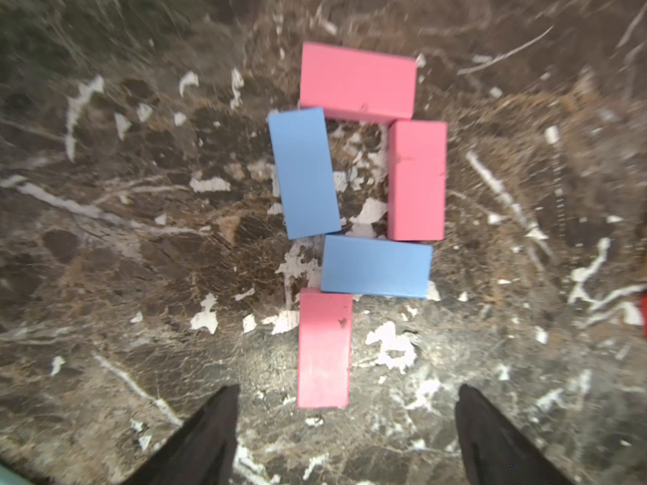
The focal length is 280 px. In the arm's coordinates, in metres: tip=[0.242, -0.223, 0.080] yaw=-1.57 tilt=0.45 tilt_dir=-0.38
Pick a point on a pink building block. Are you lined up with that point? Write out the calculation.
Pink building block: pixel (324, 309)
Going straight down, the gripper lands at: (329, 338)
Gap right in the image: about -0.003 m
Gap up in the image: about 0.015 m
Image right, in the arm's axes = (cos(yaw), sin(yaw)) = (cos(-1.57), sin(-1.57)) = (0.001, -1.000)
Image up, in the arm's axes = (-sin(yaw), cos(yaw)) = (1.000, 0.001)
Move = gap right * image right + gap up * image up = -0.003 * (0.001, -1.000) + 0.015 * (1.000, 0.001) = (0.015, 0.003) m
Goal = tip + move = (0.242, -0.223) + (0.015, 0.003) = (0.257, -0.220) m
Distance to move = sqrt(0.015^2 + 0.003^2) = 0.015 m
Lined up (within 0.02 m)? 0.015 < 0.02, so yes
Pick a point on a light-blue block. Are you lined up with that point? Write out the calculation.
Light-blue block: pixel (297, 129)
Going straight down, the gripper lands at: (329, 338)
Gap right in the image: about -0.017 m
Gap up in the image: about 0.103 m
Image right, in the arm's axes = (cos(yaw), sin(yaw)) = (cos(-1.57), sin(-1.57)) = (0.001, -1.000)
Image up, in the arm's axes = (-sin(yaw), cos(yaw)) = (1.000, 0.001)
Move = gap right * image right + gap up * image up = -0.017 * (0.001, -1.000) + 0.103 * (1.000, 0.001) = (0.103, 0.017) m
Goal = tip + move = (0.242, -0.223) + (0.103, 0.017) = (0.345, -0.206) m
Distance to move = sqrt(0.103^2 + 0.017^2) = 0.104 m
Lined up (within 0.02 m)? 0.104 >= 0.02, so no
